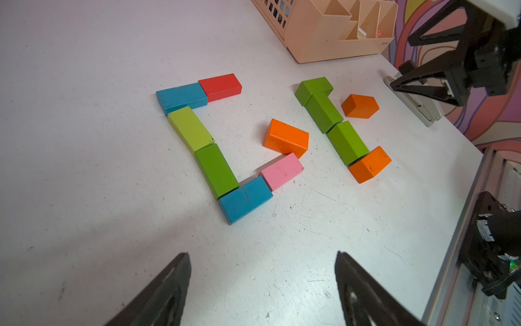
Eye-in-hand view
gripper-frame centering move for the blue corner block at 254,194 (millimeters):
left by 9; down by 44
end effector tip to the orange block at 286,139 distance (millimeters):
177
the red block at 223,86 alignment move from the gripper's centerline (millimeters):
left by 58; up by 57
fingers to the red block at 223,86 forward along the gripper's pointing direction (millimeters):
232
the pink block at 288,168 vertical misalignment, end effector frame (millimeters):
down by 33
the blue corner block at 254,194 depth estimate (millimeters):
217
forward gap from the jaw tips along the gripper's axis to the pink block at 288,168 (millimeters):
154
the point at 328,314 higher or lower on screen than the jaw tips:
lower
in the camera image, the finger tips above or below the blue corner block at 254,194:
below
